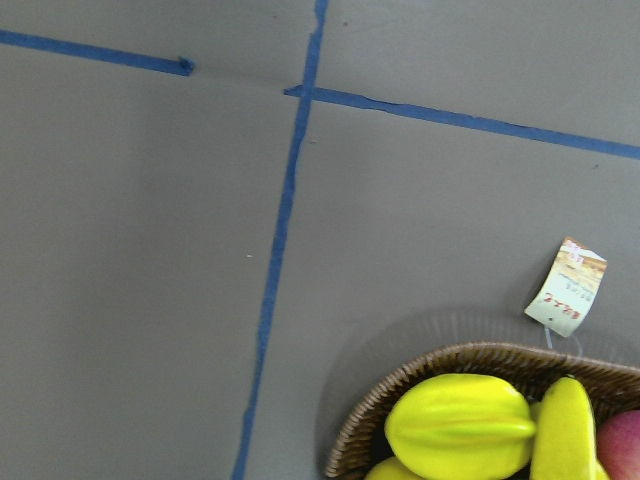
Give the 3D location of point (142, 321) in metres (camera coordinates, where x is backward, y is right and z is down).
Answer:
(-0.353, -0.137, 0.063)

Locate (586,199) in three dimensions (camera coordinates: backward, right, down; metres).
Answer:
(-0.377, 0.216, -0.032)

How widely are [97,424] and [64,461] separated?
3.8 centimetres

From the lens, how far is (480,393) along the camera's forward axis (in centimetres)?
32.0

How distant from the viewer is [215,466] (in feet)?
1.179

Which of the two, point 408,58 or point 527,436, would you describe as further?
point 408,58

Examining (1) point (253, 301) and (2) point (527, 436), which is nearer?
(2) point (527, 436)

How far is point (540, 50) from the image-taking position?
0.372 meters

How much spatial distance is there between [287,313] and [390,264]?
0.294 feet

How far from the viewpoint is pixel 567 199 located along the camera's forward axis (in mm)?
376

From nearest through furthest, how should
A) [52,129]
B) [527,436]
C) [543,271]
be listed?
[527,436] → [52,129] → [543,271]

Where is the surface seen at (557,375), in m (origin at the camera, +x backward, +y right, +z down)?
(-0.348, 0.178, 0.103)

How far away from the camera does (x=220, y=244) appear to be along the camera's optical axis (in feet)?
1.169

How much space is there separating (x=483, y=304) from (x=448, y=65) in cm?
19.3

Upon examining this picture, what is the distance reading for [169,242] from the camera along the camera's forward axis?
1.160 ft

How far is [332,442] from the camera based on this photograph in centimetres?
36.5

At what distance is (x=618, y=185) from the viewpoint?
0.379m

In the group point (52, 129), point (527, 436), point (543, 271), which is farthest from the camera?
point (543, 271)

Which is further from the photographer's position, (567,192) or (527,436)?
(567,192)

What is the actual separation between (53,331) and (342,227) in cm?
23.3

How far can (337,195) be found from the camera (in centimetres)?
36.2

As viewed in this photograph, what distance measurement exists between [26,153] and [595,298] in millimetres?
460

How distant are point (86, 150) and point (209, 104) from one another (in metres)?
0.098
